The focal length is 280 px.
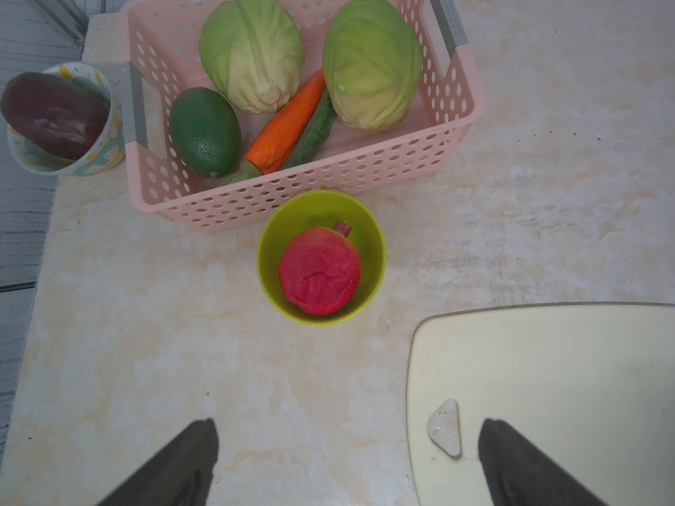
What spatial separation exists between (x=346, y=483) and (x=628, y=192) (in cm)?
36.5

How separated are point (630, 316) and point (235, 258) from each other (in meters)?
0.371

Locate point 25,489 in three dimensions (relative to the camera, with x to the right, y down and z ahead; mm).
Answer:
(-302, 214, 264)

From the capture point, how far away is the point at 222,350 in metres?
0.275

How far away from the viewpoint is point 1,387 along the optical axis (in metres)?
0.289

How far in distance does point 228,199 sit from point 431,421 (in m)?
0.254

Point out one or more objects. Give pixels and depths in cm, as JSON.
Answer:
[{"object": "green bowl", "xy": [376, 245], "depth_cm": 24.0}, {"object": "patterned cup", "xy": [67, 165], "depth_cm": 29.9}, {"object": "pink basket", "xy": [262, 199], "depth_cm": 26.2}]

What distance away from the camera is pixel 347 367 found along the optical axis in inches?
10.30

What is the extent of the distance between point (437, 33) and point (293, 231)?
0.204m

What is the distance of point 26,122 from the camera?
0.267 meters

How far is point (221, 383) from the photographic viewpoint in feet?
0.882

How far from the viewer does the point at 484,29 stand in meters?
0.326

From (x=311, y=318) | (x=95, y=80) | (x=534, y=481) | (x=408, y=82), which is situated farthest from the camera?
(x=95, y=80)

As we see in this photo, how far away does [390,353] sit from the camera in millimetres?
261

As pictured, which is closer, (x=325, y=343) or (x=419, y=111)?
(x=325, y=343)

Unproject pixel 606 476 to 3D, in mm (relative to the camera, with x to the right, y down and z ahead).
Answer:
(220, 171, 224)

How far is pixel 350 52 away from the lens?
23.7 centimetres

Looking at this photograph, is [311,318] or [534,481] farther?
[311,318]
